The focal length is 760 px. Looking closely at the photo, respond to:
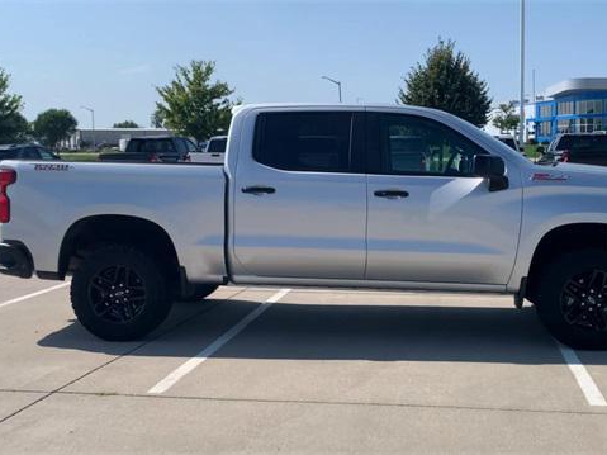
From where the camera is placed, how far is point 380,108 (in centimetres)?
672

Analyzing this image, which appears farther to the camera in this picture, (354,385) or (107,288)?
(107,288)

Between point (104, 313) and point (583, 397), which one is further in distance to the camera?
point (104, 313)

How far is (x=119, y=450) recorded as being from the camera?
14.6ft

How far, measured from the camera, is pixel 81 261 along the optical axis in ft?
22.9

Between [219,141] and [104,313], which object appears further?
[219,141]

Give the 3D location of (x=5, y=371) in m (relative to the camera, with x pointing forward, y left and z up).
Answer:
(6.08, 2.32, -1.13)

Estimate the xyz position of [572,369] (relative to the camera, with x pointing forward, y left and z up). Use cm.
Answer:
(589, -210, -111)

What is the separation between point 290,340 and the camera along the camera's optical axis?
22.8 ft

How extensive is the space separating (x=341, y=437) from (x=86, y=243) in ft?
11.7

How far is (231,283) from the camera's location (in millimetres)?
6833

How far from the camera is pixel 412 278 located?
6.51m

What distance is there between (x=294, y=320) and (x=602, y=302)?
3005 mm

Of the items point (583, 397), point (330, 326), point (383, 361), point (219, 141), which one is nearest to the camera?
point (583, 397)

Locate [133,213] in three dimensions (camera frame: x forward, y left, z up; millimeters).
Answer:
(6715, 1472, 121)

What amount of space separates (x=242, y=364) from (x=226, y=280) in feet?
2.94

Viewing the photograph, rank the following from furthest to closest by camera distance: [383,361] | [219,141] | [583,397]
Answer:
[219,141], [383,361], [583,397]

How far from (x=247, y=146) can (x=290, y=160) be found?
0.41 metres

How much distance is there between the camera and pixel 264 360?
6.28 m

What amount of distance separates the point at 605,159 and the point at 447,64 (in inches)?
761

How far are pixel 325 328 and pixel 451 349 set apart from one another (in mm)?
1356

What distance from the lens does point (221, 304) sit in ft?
28.3

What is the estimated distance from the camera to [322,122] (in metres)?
6.78
